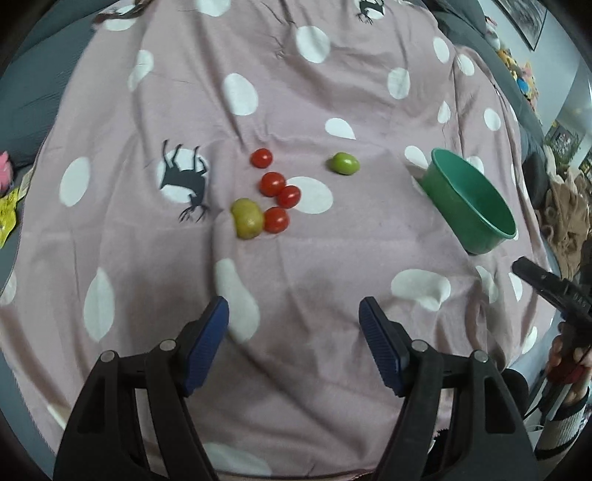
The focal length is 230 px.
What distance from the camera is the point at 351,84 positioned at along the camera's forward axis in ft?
1.089

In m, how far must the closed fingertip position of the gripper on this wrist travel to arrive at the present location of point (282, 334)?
0.042

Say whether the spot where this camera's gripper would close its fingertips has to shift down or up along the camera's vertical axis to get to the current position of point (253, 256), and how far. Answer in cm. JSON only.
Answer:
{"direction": "up", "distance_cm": 2.0}

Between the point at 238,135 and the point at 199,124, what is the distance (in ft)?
0.201

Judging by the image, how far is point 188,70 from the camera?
22.9cm

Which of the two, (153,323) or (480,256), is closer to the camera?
(153,323)

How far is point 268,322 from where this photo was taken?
166 mm

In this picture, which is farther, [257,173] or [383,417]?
[257,173]

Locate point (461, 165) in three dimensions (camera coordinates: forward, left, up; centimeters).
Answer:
(34.8, -33.3, 15.3)

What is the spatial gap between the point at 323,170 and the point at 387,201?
0.345 ft

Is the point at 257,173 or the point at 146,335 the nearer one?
the point at 146,335

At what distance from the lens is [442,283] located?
20.2cm

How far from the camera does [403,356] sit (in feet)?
0.219

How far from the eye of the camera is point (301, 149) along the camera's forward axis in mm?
330

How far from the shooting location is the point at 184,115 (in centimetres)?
23.6

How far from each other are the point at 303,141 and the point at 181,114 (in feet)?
0.608

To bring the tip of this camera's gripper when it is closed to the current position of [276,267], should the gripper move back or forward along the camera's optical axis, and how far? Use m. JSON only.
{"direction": "forward", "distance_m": 0.085}

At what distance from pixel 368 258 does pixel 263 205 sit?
135 mm

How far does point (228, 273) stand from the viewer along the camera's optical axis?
171 millimetres

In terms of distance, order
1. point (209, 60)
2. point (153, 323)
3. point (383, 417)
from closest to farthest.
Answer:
point (383, 417) < point (153, 323) < point (209, 60)

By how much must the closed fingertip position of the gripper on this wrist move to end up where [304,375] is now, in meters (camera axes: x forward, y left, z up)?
(0.005, -0.006, -0.056)

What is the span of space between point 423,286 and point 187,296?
0.749 feet

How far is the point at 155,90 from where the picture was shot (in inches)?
8.04

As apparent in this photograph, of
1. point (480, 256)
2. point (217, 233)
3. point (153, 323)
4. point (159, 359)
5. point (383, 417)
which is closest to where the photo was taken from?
point (159, 359)

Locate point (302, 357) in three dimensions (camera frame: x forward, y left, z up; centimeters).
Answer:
(14.5, -0.4, -8.2)

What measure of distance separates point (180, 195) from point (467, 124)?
0.681 meters

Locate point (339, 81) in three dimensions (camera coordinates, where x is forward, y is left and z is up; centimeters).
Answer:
(32.3, -7.6, 28.3)
